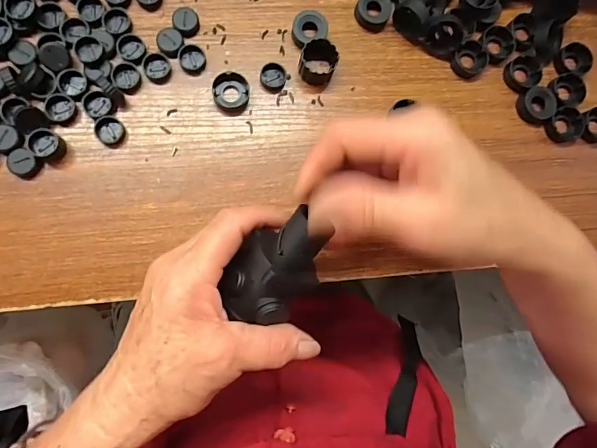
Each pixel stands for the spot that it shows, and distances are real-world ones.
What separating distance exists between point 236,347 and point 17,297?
0.629 feet

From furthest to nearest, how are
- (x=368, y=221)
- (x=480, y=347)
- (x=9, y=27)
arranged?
(x=480, y=347) → (x=9, y=27) → (x=368, y=221)

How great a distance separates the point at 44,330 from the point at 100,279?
0.41 meters

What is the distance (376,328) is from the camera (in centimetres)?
44.9

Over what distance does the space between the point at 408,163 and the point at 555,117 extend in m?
0.25

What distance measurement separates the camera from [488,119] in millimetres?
350

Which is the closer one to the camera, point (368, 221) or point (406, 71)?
point (368, 221)

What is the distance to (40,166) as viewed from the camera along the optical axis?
0.29 m

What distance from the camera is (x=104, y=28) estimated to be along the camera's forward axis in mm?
305

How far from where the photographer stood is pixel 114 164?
301mm

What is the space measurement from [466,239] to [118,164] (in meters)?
0.25

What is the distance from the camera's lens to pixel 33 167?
28.7 cm

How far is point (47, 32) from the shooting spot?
0.30m

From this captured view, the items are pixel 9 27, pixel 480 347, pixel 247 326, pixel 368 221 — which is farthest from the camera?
pixel 480 347

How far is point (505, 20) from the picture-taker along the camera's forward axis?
0.36 metres

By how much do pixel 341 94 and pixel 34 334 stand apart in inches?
23.12

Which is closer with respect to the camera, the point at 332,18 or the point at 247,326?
the point at 247,326

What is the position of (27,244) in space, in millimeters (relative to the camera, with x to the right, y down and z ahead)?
(-203, 15, 286)

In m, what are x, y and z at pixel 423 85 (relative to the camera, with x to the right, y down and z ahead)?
(0.110, -0.122, 0.345)

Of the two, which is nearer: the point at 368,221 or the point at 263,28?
the point at 368,221

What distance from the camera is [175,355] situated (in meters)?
0.20

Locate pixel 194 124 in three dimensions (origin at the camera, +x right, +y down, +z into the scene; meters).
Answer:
(-0.085, -0.081, 0.313)

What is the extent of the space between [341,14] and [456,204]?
23.4 centimetres
